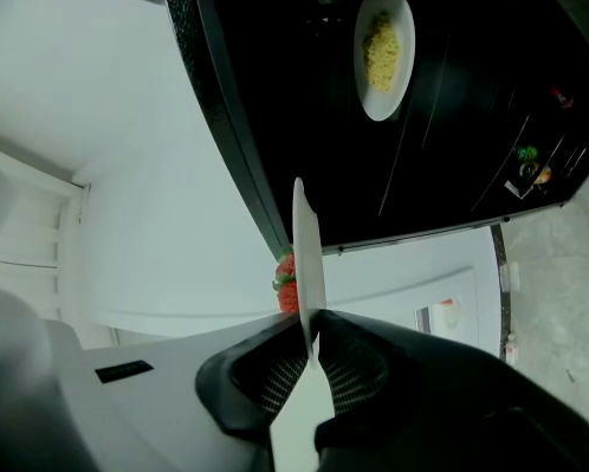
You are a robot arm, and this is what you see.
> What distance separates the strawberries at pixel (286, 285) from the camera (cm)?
13.4
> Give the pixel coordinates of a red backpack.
not in this picture
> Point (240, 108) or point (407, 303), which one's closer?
point (240, 108)
